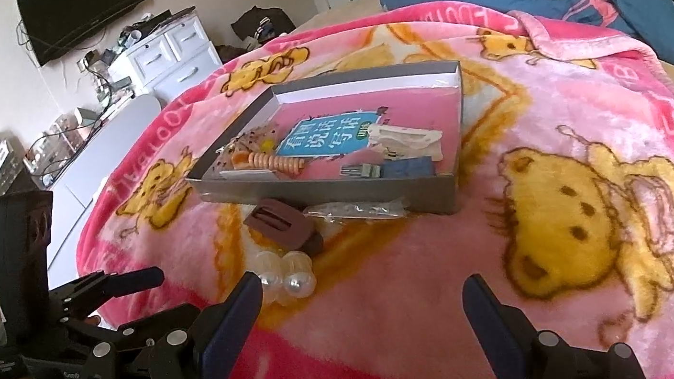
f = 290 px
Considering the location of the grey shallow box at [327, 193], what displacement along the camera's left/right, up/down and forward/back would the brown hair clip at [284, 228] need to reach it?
right: 34 mm, then up: 29 mm, then forward: 11 mm
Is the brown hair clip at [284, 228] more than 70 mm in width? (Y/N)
N
